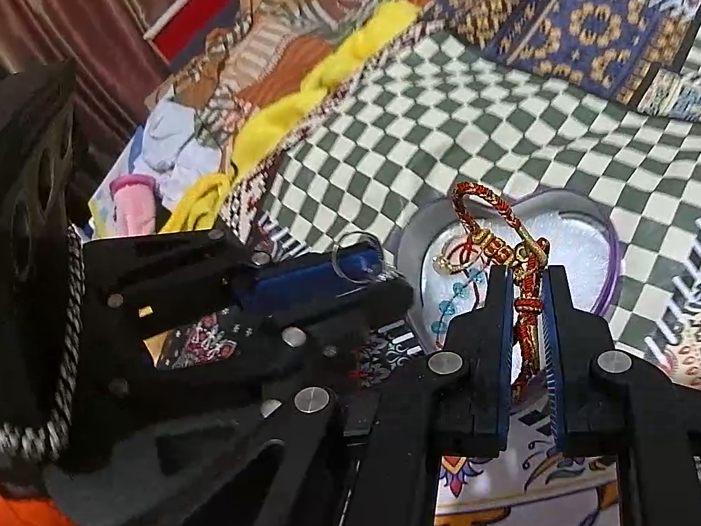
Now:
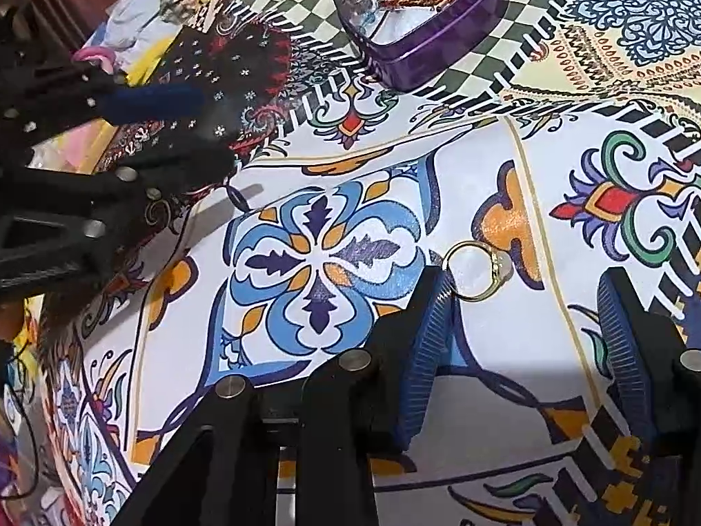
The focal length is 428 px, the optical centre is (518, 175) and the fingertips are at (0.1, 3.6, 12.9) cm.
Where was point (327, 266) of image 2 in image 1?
out of view
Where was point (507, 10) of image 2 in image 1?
[622, 292]
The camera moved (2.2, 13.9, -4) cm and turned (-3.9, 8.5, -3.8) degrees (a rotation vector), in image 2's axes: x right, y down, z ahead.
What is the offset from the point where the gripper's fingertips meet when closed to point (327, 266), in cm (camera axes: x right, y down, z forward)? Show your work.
In image 1: out of view, so can't triangulate
Depth ≈ 12.3 cm
Right of the camera ≈ -6.0 cm
Down from the camera ≈ 2.8 cm
From the fingertips = (right, down, depth) - fingertips = (-6.0, 2.8, 12.3) - (0.1, 3.6, 12.9) = (-6.1, -0.8, -0.6) cm
Would the fingertips close on that exact spot? no
